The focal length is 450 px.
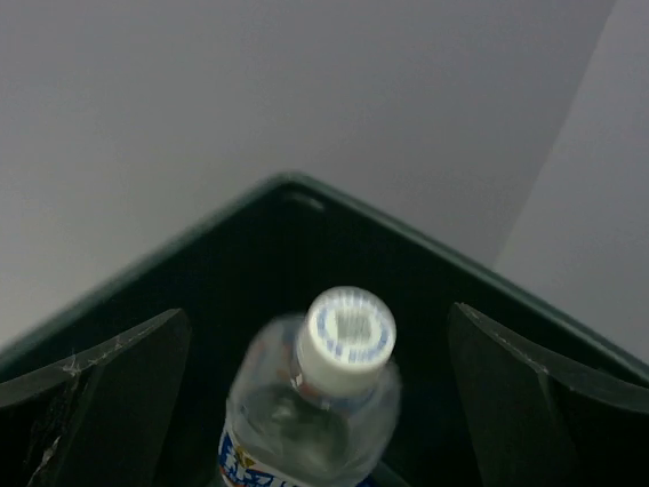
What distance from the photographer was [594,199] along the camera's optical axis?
1.495 ft

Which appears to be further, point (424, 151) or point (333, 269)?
point (424, 151)

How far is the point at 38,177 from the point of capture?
40.4 cm

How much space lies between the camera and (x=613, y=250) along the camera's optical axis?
0.439 meters

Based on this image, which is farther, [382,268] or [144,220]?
[144,220]

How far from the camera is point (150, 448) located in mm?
117

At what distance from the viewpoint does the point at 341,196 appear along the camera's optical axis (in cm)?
37.1

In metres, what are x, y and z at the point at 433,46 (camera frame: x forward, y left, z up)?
(0.394, -0.095, 0.171)

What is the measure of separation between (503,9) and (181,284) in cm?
34.5

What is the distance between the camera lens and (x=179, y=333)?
0.467 feet

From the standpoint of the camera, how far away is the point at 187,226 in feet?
1.573

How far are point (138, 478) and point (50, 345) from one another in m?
0.185

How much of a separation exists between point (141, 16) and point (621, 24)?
15.89 inches

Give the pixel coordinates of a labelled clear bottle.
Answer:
(329, 414)

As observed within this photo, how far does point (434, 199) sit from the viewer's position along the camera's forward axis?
20.87 inches

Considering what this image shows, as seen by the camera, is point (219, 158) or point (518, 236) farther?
point (518, 236)

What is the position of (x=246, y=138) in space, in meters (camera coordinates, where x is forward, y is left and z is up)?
(0.423, 0.072, 0.097)

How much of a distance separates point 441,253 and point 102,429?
26.8 cm
